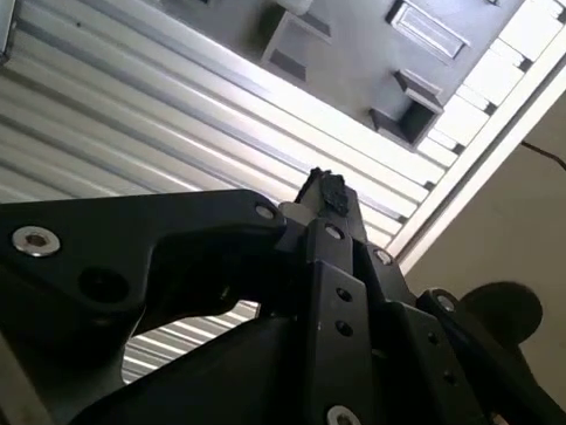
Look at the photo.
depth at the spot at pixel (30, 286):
0.07 m
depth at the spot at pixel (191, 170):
0.39 m
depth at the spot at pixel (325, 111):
0.36 m
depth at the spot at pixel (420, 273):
1.44 m
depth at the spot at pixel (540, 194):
1.28 m
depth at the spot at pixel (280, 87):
0.35 m
